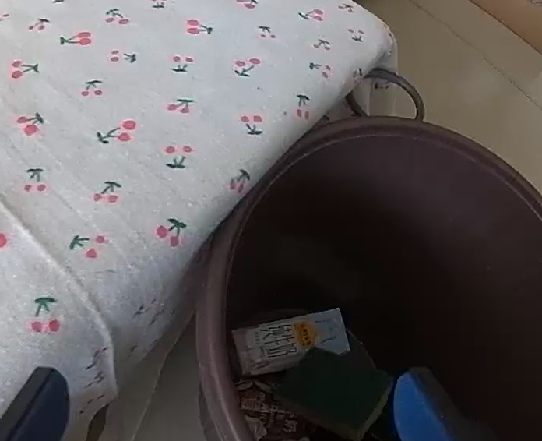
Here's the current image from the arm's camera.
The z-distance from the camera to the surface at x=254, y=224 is 24.7cm.
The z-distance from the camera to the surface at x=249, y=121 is 21.6cm.
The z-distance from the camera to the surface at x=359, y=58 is 27.0cm.
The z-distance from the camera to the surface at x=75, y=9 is 24.1cm.
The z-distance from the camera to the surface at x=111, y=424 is 27.7cm.
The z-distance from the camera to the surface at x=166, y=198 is 18.4cm.
